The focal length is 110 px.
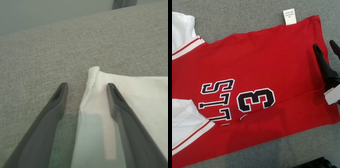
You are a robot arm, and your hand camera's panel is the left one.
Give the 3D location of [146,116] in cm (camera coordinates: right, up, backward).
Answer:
(4.7, -2.5, -8.6)

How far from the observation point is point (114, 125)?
83 millimetres

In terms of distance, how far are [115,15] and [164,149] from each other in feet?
0.484

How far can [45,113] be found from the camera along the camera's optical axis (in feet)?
0.238

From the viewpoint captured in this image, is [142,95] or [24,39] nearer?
[142,95]

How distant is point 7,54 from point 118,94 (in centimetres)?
12.1

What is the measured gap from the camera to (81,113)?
0.292ft

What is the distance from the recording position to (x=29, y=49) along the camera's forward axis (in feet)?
0.398

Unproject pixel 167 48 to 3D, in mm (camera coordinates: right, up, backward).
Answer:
(84, 35, -111)

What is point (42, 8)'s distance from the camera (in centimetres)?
32.9

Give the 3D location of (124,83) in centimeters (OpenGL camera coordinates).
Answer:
(3.6, 0.1, -9.9)

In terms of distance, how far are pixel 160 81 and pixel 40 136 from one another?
0.327 ft

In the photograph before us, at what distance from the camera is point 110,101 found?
0.286ft

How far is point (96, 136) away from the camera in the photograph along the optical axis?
0.079m

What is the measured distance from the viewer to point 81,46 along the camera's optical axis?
118mm

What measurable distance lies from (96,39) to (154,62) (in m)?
0.062

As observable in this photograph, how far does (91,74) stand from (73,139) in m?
0.053

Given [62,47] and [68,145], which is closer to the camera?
[68,145]

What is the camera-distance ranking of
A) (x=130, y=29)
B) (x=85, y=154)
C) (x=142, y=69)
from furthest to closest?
(x=130, y=29), (x=142, y=69), (x=85, y=154)

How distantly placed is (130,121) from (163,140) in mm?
31

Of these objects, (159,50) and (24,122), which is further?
(159,50)

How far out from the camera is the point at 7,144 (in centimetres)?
8.2

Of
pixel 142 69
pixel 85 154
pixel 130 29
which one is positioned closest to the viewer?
pixel 85 154
